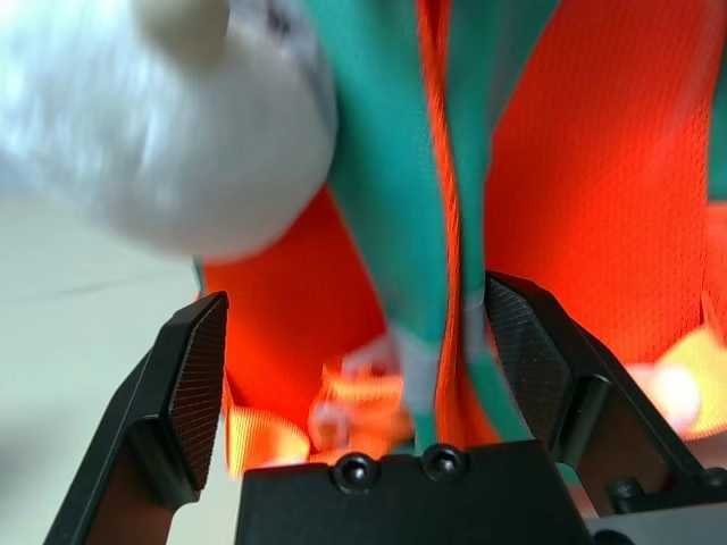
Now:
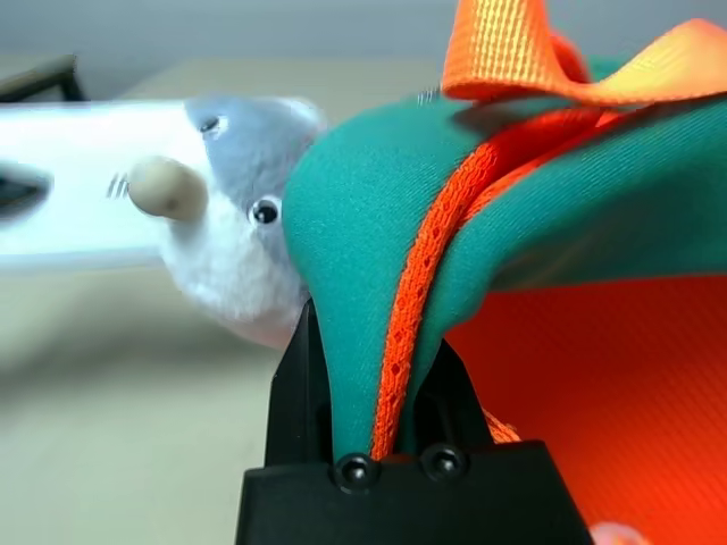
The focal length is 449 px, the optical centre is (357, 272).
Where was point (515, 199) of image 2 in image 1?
moved
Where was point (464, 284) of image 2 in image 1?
moved
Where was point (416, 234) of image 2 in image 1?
moved
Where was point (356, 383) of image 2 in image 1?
moved
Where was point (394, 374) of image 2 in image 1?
moved
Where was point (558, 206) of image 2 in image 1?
moved
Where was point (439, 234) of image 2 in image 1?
moved
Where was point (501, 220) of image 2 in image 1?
moved
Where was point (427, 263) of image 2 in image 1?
moved
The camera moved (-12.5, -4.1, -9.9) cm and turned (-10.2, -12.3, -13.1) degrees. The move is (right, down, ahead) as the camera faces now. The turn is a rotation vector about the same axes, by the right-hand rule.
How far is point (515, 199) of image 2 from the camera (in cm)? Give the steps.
Same point in image 1: it moved, so can't triangulate
Depth ≈ 7.7 cm
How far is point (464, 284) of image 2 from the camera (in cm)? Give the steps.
Same point in image 1: it moved, so can't triangulate
Depth ≈ 7.8 cm
